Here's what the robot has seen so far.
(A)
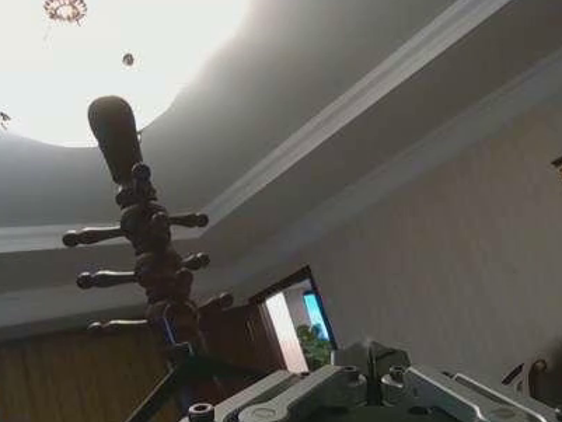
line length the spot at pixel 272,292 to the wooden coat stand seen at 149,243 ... 14.6 feet.
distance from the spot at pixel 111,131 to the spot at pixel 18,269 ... 10.5 feet.
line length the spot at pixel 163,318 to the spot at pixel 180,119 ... 7.1 feet.
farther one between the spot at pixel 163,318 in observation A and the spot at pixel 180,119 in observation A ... The spot at pixel 180,119 in observation A.
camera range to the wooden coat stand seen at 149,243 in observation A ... 3.3 feet.
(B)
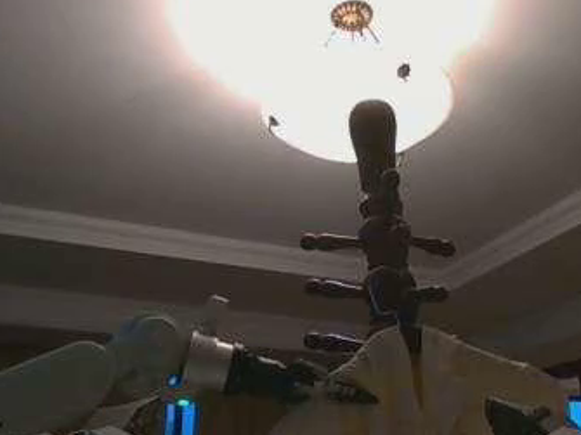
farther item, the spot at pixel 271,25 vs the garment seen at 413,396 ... The spot at pixel 271,25.
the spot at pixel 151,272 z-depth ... 13.2 feet.
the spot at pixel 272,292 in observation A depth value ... 17.7 feet.
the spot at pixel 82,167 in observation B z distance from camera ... 10.3 feet.
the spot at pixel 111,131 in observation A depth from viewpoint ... 3.4 feet.
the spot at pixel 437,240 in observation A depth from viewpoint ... 13.2 feet.
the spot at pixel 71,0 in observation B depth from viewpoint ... 7.1 feet.
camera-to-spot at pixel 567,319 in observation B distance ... 15.8 feet.
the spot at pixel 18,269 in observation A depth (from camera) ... 12.7 feet.
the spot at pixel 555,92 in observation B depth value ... 8.8 feet.
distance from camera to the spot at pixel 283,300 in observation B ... 15.0 feet.
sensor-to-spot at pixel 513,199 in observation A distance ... 11.8 feet.
